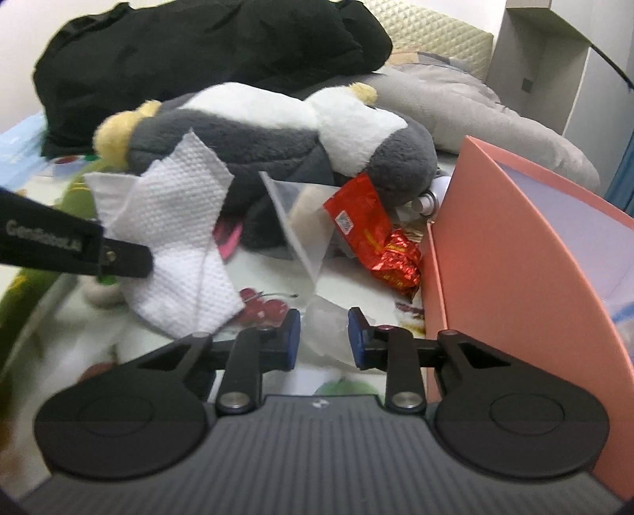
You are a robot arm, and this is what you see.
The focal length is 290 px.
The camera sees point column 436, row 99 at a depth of 0.415 m.
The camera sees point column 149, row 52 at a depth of 0.300 m.
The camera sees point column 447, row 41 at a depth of 1.286 m.
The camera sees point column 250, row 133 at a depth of 0.195 m.
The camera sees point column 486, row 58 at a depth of 1.310 m.
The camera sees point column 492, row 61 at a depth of 1.326 m.
